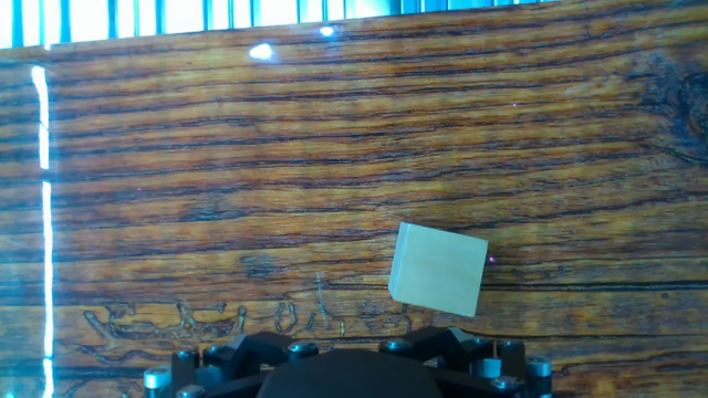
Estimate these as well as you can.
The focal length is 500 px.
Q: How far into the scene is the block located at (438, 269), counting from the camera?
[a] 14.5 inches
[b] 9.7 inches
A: a
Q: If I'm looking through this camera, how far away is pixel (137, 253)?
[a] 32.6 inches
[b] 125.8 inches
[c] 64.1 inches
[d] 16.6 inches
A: d
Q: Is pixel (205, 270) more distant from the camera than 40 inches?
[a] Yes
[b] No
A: b
